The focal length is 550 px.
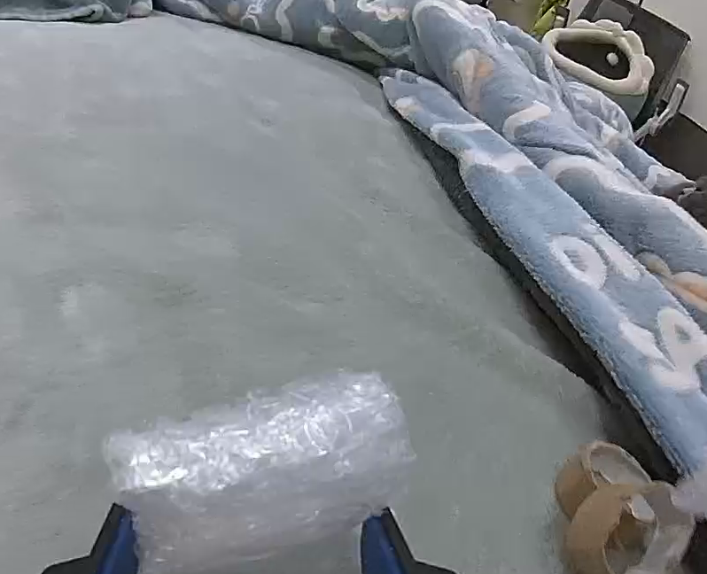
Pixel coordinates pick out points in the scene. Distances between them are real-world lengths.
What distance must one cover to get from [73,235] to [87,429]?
0.391 ft

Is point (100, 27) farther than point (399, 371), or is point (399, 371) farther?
point (100, 27)

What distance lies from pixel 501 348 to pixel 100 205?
0.730 feet

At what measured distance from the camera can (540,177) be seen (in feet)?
1.300

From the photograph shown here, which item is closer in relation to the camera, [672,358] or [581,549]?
[581,549]

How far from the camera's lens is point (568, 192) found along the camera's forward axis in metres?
0.410

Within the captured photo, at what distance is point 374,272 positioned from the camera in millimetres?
298

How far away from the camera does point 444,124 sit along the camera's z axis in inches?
18.83

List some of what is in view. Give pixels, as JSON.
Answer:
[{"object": "bubble-wrap roll", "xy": [262, 458]}]

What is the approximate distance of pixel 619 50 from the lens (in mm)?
1624

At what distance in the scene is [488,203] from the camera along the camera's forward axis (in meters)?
0.369

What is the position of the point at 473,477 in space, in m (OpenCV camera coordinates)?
(0.049, 0.072, 0.201)

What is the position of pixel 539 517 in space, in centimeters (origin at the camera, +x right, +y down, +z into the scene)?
(7.9, 8.8, 19.7)

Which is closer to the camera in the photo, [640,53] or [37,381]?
[37,381]

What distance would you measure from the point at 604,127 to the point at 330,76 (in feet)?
1.608

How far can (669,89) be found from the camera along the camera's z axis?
1663mm

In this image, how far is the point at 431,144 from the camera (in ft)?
1.754

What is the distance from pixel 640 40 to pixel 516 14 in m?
0.701
